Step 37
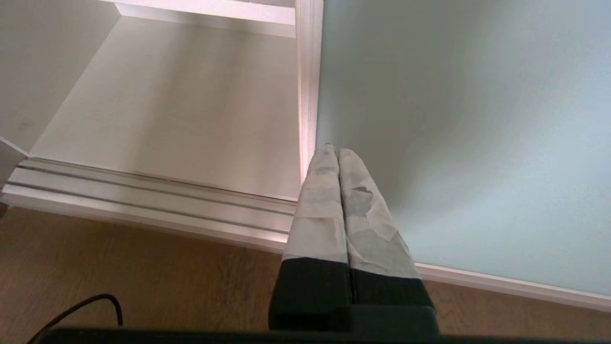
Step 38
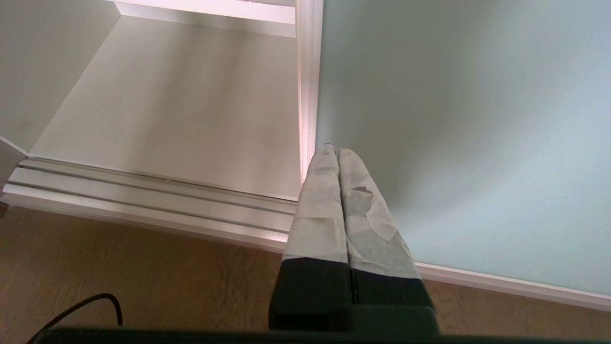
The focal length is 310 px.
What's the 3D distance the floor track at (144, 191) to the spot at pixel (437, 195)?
59.7 centimetres.
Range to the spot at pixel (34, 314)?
62.5 centimetres.
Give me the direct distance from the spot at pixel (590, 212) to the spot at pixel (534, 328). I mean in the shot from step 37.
46.3 centimetres.
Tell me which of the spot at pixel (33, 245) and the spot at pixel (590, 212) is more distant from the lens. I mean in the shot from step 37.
The spot at pixel (33, 245).
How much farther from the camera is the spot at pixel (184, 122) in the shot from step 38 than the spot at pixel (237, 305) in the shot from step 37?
10.2 centimetres.
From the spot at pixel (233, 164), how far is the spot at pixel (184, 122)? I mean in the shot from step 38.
16.7 centimetres.
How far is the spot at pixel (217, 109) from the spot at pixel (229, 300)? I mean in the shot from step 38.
44.3 centimetres.
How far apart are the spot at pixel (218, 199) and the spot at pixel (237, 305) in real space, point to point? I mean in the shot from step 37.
22.7 centimetres.
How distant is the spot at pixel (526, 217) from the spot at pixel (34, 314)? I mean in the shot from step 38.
89.3 centimetres.
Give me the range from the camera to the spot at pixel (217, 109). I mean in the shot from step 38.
75.9 centimetres.
